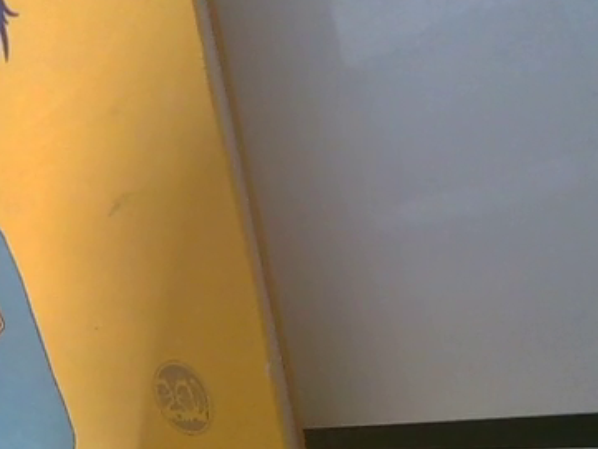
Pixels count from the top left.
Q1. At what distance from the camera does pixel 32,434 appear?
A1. It's 3.7 inches away.

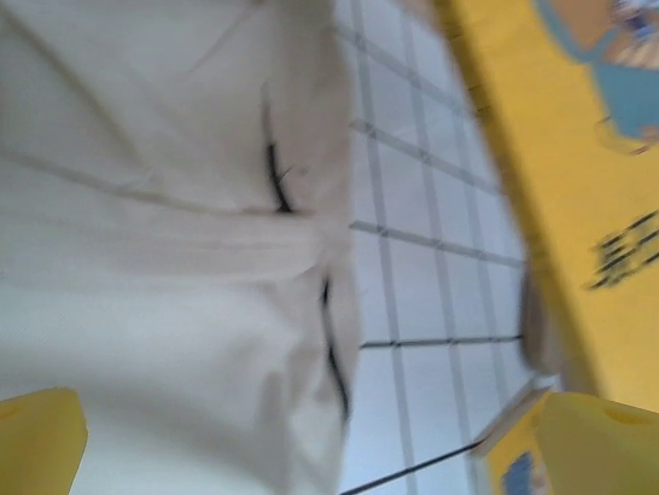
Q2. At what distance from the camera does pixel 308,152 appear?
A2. It's 12.9 inches away.

